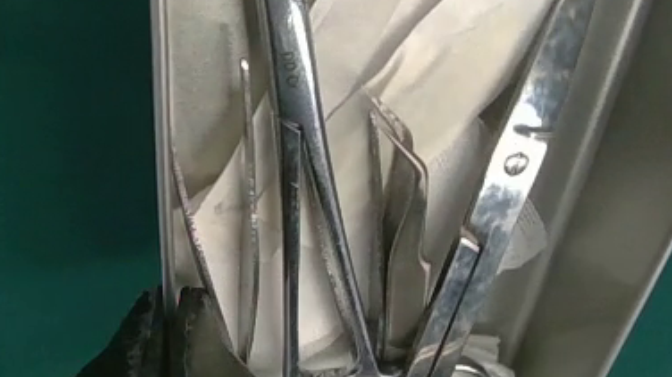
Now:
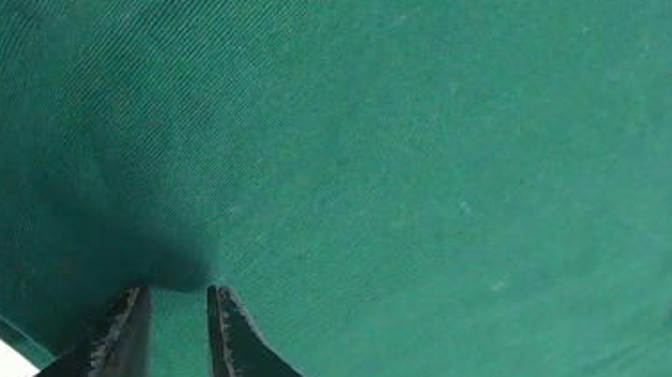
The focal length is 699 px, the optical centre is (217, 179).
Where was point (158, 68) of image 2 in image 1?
out of view
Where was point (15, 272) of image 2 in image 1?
out of view
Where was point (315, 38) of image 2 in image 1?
out of view
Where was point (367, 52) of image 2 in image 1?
out of view
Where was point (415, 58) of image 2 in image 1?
out of view
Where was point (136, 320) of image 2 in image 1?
on the gripper
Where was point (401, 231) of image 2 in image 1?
out of view
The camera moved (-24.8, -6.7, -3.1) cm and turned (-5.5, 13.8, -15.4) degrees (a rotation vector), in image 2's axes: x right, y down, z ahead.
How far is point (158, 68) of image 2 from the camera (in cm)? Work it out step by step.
Same point in image 1: out of view, so can't triangulate
Depth ~ 11.1 cm
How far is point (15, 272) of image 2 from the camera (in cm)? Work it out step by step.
Same point in image 1: out of view, so can't triangulate
Depth ~ 12.7 cm
